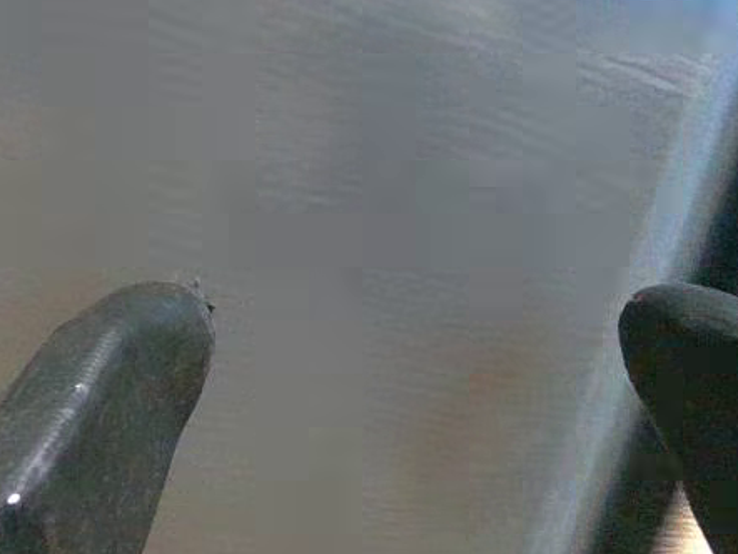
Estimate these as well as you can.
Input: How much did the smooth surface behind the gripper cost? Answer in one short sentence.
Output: I can't tell its price from the photo.
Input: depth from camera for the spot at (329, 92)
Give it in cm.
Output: 13
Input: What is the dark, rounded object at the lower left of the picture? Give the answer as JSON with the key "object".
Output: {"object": "gripper finger"}
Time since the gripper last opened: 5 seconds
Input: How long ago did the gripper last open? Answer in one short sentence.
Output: The gripper last opened 5 seconds ago.
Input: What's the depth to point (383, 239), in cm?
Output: 14
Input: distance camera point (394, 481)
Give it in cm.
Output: 16
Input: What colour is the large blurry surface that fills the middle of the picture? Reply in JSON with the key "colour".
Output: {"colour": "grey"}
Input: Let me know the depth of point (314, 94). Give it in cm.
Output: 13
